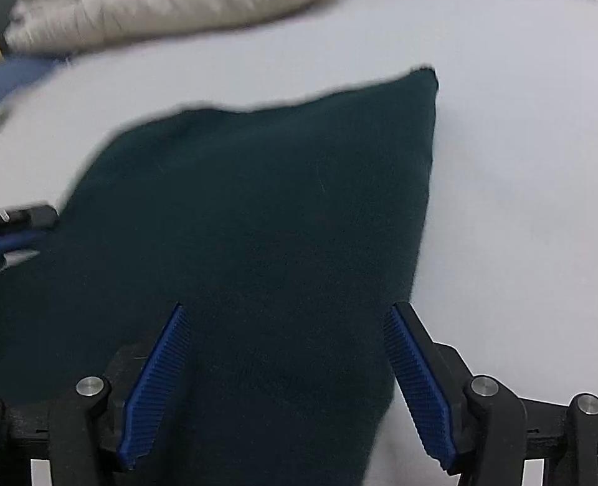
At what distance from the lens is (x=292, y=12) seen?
0.51 metres

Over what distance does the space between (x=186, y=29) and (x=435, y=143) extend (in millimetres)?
518

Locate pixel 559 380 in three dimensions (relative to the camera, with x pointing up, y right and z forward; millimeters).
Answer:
(-59, 106, 126)

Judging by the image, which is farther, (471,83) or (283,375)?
(471,83)

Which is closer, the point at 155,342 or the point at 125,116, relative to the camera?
the point at 155,342

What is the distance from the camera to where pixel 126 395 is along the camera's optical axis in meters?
0.07

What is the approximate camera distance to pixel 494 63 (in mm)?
290

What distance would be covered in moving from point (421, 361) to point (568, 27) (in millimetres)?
459

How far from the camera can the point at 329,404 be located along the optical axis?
0.437 feet

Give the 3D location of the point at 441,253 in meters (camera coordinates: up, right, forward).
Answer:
(-0.006, 0.070, 0.182)

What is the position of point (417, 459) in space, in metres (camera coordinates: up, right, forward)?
(-0.080, 0.043, 0.121)

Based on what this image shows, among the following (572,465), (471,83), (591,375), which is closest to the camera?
(572,465)

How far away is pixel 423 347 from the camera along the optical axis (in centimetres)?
9.3

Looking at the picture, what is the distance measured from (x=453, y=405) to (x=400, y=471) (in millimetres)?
70

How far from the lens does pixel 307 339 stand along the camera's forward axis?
0.15m

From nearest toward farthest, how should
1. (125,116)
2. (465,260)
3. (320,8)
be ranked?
(465,260)
(125,116)
(320,8)

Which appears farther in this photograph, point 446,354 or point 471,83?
point 471,83

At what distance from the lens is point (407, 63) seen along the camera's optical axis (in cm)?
31.6

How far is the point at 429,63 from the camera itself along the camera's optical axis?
308 mm

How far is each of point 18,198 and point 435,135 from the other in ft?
1.25

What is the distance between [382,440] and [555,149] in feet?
0.69

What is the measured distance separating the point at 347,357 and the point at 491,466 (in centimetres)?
9.0

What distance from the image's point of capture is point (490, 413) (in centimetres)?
6.5
